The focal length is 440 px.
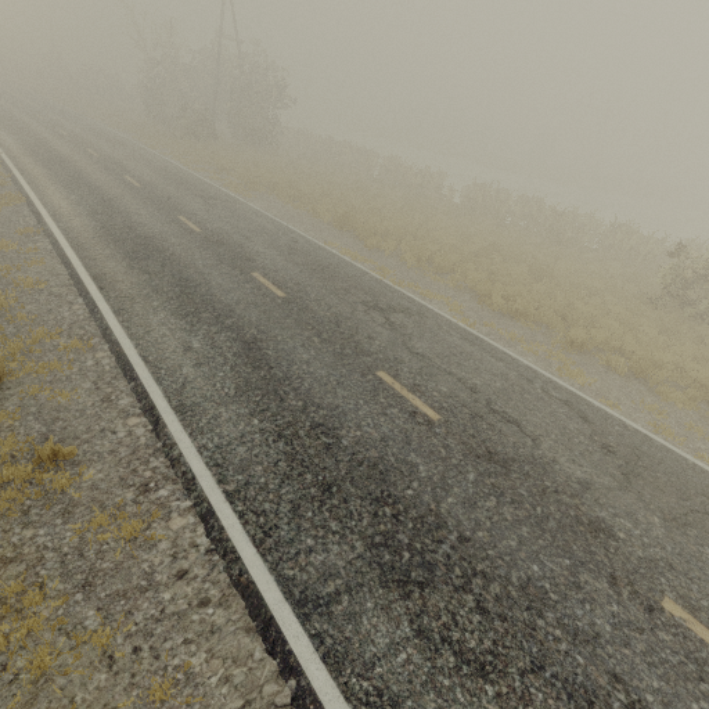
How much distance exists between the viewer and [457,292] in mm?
13480

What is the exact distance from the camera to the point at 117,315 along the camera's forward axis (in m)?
8.69

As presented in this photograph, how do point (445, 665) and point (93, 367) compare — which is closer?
point (445, 665)

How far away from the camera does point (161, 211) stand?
14632 millimetres

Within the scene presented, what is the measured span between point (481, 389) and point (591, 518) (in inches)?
114

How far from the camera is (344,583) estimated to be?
4.81 metres

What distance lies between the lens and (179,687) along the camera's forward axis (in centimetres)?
383

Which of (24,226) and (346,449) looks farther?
(24,226)

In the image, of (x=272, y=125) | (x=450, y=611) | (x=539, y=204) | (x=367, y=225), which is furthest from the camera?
(x=272, y=125)

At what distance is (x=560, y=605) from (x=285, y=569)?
117 inches

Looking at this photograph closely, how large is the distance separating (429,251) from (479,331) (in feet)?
21.1

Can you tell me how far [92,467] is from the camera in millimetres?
5748

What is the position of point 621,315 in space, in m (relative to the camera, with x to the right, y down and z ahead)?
(8.06, -1.23, 13.39)

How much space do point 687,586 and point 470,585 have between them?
2717mm

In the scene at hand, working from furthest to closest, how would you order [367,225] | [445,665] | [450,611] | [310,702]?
[367,225]
[450,611]
[445,665]
[310,702]

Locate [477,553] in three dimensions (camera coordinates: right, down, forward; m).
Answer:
(1.43, 2.30, 5.33)

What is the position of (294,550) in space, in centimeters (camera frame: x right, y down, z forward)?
(-67, 215, 505)

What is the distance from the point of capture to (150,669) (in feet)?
13.3

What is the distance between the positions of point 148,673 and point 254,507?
5.90 feet

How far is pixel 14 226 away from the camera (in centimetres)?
1211

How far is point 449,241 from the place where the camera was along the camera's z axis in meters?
17.6

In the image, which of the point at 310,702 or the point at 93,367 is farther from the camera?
the point at 93,367
